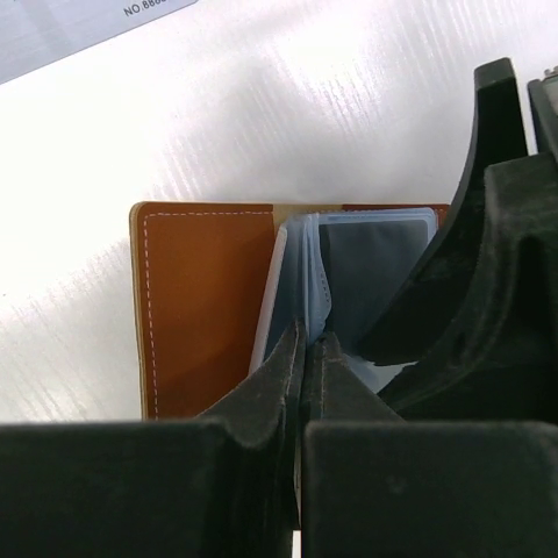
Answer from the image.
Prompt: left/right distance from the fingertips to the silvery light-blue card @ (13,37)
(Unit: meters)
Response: Left by 0.10 m

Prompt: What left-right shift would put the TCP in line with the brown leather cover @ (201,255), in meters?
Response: Left by 0.04 m

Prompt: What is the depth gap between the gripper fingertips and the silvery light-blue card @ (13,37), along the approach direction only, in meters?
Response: About 0.08 m

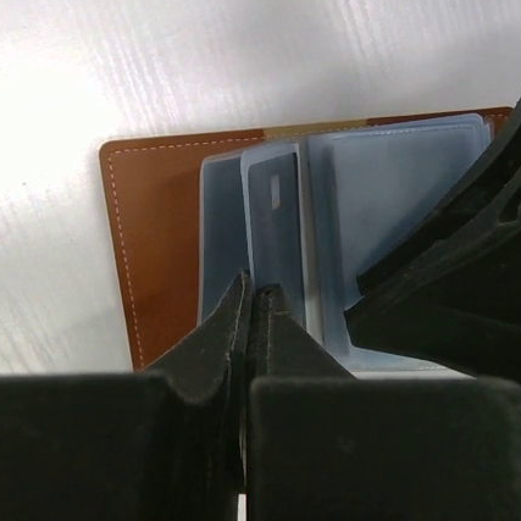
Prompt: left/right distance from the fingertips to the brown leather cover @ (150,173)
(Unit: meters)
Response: Left by 0.04 m

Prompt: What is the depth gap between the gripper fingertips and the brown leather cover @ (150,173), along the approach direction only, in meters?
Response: About 0.05 m

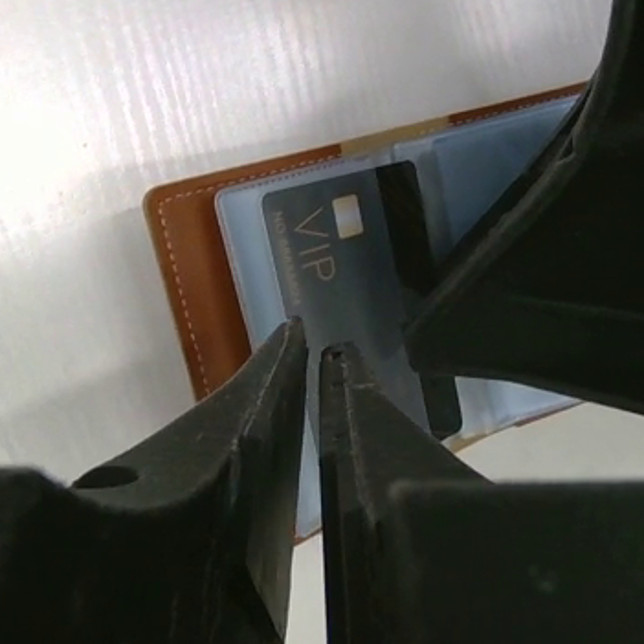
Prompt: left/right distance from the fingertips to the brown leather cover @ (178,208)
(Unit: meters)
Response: Left by 0.04 m

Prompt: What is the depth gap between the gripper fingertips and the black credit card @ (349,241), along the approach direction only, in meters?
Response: About 0.05 m

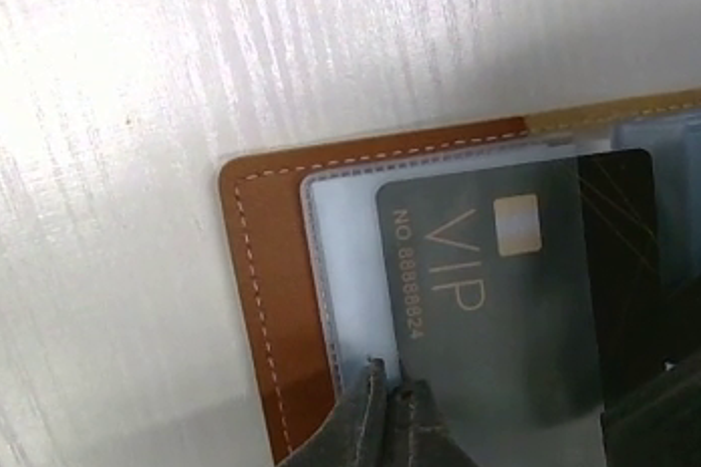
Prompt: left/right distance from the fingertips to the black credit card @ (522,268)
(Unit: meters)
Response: Right by 0.02 m

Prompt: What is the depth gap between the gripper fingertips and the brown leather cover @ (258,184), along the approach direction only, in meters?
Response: About 0.03 m

